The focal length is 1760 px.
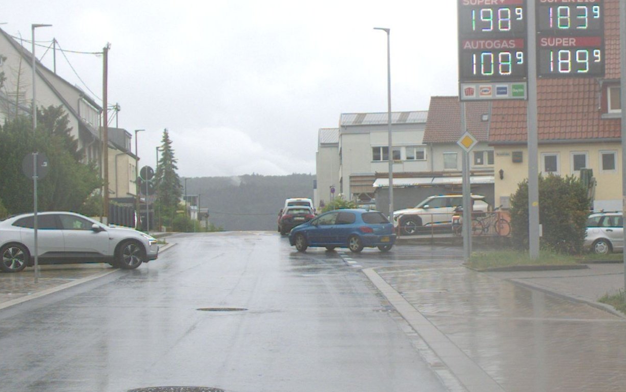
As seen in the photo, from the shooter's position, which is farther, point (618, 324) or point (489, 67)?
point (489, 67)

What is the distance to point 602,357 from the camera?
1750 centimetres

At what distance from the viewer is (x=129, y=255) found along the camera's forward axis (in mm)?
45794

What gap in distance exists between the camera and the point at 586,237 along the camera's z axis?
155 feet

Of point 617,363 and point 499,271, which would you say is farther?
point 499,271

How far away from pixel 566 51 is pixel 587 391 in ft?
89.6

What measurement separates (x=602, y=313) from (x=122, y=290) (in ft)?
76.9

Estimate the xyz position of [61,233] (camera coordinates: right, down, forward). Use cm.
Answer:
(-646, 95, 4517)

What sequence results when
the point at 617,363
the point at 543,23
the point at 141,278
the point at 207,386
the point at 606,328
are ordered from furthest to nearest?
1. the point at 141,278
2. the point at 543,23
3. the point at 606,328
4. the point at 617,363
5. the point at 207,386

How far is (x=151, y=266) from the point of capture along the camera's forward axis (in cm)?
4580

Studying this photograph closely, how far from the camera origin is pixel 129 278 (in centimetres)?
4557

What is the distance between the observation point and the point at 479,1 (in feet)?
135

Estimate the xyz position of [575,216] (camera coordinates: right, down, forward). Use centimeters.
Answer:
(701, 53, 4683)

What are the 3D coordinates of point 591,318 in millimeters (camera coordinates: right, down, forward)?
(3718, 1624, 23361)

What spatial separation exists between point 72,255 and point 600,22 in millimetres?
14691

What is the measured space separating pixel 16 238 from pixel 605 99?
93.1 feet

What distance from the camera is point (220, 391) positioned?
1487cm

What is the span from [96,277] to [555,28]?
12.3 meters

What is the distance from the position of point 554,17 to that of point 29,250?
1451 centimetres

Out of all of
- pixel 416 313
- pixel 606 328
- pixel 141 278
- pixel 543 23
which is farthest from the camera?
pixel 141 278

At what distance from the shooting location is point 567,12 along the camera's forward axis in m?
41.1

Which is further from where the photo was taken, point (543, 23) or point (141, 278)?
point (141, 278)

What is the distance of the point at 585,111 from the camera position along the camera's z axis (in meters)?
65.6
